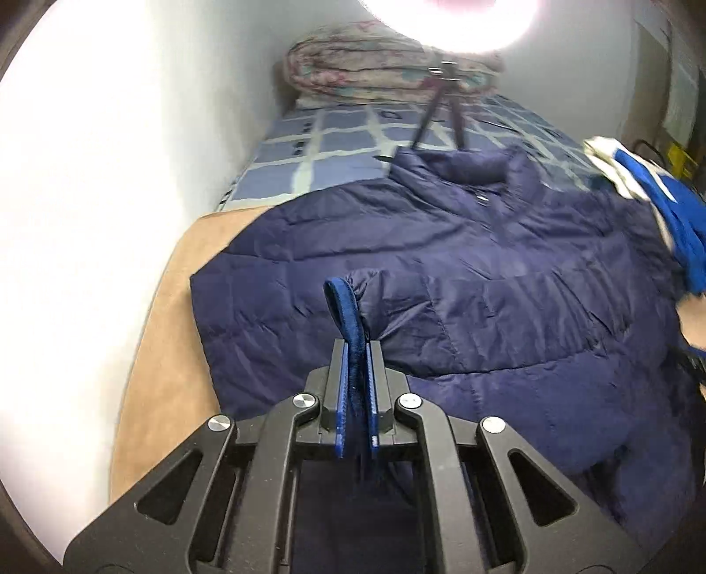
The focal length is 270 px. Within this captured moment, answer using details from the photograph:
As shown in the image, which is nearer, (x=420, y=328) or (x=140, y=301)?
(x=420, y=328)

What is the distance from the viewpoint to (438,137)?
561 mm

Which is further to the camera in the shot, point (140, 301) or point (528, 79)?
point (528, 79)

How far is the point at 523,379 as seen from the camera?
16.9cm

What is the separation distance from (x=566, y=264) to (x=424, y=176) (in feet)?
0.687

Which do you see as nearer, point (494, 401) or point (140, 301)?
point (494, 401)

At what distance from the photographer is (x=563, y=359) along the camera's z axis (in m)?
0.173

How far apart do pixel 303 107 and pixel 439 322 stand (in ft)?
2.956

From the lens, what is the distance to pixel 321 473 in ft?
0.441

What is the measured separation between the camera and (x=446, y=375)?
179 mm

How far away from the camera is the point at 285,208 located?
32.0 centimetres

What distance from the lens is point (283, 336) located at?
8.19 inches

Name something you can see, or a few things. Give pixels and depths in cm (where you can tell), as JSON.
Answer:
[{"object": "white wall", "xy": [88, 176]}, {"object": "folded floral quilt", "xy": [374, 62], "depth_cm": 68.2}, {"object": "small tripod", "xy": [456, 112], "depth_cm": 33.3}, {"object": "large navy quilted jacket", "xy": [485, 265], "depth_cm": 25.0}, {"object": "blue checked sheet", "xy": [331, 150], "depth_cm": 53.0}]

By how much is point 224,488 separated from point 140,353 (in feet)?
0.869

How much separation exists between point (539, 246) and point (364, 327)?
256 mm

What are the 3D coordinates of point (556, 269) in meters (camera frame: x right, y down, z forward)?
(0.221, -0.010, 0.233)

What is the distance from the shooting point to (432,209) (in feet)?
0.998

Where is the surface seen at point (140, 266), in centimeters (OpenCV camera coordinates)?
(-26.0, -1.3, 25.3)
